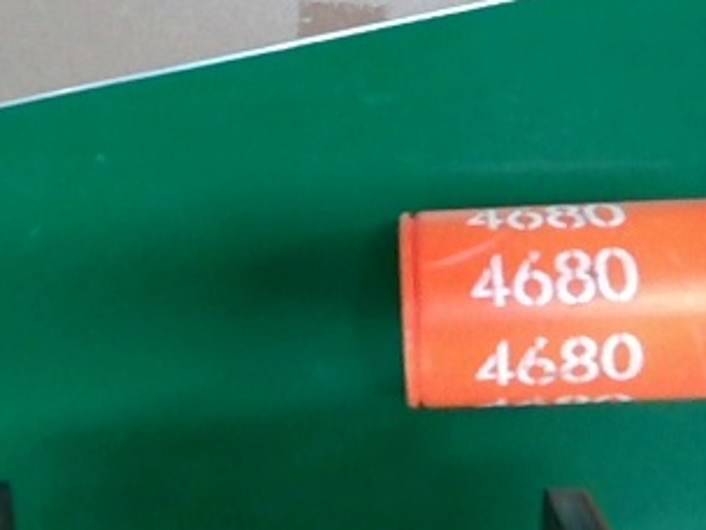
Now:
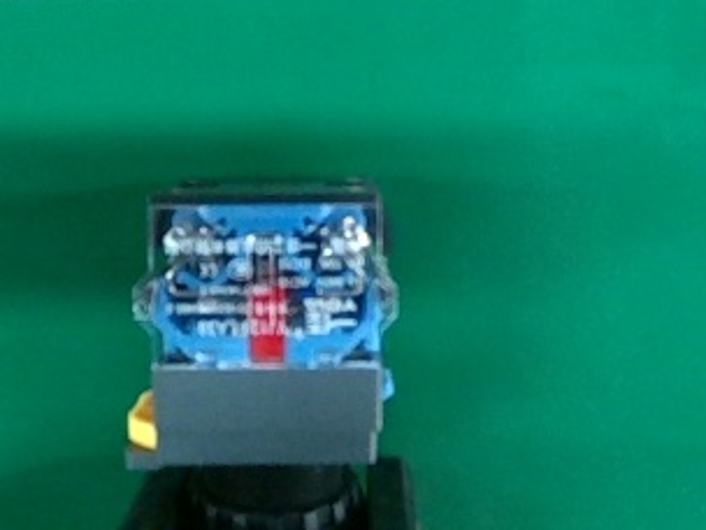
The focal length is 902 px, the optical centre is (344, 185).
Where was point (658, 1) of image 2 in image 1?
[453, 30]
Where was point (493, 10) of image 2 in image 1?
[342, 58]
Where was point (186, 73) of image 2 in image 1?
[149, 136]
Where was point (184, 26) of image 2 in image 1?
[142, 106]
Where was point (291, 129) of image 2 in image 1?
[224, 161]
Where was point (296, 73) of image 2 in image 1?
[220, 123]
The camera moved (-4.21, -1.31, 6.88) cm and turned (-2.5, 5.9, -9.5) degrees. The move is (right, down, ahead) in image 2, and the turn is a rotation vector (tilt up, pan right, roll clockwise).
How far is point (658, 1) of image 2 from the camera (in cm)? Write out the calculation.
Same point in image 1: (453, 30)
Lens distortion: small
Without the rotation = (453, 30) rotated by (2.5, -5.9, 9.5) degrees = (388, 3)
Disparity in x = 388 − 658 = -270 px
Pixels from centre = 388 − 344 = 44 px
Depth = (focal length × move right − pixels from centre × move ahead) / disparity = (902 × (-4.21) − 44 × 6.88) / (-270) = (-3797.42 − 302.72) / (-270) = -4100.14 / (-270) = 15.2 cm
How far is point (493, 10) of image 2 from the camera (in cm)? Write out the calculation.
Same point in image 1: (342, 58)
Lens distortion: small
Without the rotation = (342, 58) rotated by (2.5, -5.9, 9.5) degrees = (273, 11)
Disparity in x = 273 − 493 = -220 px
Pixels from centre = 273 − 344 = -71 px
Depth = (focal length × move right − pixels from centre × move ahead) / disparity = (902 × (-4.21) − (-71) × 6.88) / (-220) = (-3797.42 − (-488.48)) / (-220) = -3308.94 / (-220) = 15.0 cm
